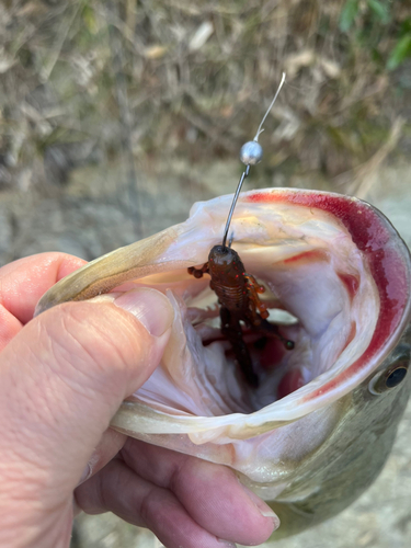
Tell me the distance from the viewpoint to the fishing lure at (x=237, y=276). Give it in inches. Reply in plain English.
The fishing lure at (x=237, y=276) is at a depth of 7.2 inches.
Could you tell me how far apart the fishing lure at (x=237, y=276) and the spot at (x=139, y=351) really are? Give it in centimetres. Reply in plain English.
The estimated distance from the spot at (x=139, y=351) to the fishing lure at (x=237, y=276) is 3.6 centimetres.
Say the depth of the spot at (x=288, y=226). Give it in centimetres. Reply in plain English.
From the viewpoint of this photo, the spot at (x=288, y=226) is 18.3 centimetres away.
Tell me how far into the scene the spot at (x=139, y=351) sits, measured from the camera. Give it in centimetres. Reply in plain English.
Measured from the camera, the spot at (x=139, y=351) is 17.6 centimetres away.
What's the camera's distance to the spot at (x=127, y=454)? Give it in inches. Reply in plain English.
The spot at (x=127, y=454) appears at a camera distance of 10.1 inches.
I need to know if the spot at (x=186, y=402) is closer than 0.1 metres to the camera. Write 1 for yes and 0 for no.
0
